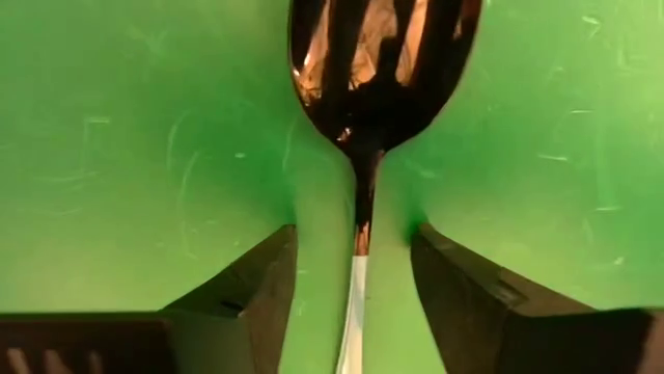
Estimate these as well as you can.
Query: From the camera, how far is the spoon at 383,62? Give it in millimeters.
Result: 84
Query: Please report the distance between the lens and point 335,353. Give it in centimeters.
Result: 12.7
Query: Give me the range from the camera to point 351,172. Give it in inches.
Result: 3.9
